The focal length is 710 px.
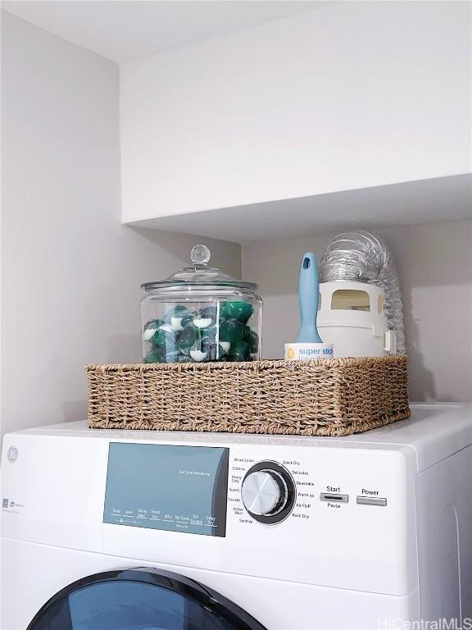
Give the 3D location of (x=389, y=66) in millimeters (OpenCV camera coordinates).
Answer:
(290, -470, 1346)

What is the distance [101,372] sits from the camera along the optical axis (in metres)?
1.35

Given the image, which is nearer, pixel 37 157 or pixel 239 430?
pixel 239 430

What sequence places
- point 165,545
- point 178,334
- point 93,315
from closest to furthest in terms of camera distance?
point 165,545 < point 178,334 < point 93,315

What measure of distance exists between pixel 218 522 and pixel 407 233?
3.40ft

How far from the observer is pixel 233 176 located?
1.53 metres

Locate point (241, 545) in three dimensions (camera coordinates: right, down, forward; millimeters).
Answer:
(8, 329, 1016)

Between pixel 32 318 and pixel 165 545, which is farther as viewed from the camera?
pixel 32 318

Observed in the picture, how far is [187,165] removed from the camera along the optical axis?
1587 mm

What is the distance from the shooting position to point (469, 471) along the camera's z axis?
3.98 ft

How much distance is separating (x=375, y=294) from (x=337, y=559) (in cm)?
79

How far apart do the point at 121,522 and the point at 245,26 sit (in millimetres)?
1034

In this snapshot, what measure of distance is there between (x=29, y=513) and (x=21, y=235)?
559 mm

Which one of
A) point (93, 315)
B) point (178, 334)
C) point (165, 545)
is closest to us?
point (165, 545)

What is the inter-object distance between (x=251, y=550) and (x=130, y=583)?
0.63 feet

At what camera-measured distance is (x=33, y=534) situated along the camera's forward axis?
1210 millimetres

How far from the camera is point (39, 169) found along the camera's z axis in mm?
1499

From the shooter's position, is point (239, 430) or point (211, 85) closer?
point (239, 430)

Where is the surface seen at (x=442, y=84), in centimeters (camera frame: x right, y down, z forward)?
(37, -42, 129)

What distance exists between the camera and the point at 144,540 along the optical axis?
1.09 m

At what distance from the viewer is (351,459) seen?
3.18 ft

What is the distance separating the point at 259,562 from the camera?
1000mm

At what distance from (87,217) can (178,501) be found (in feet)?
2.54
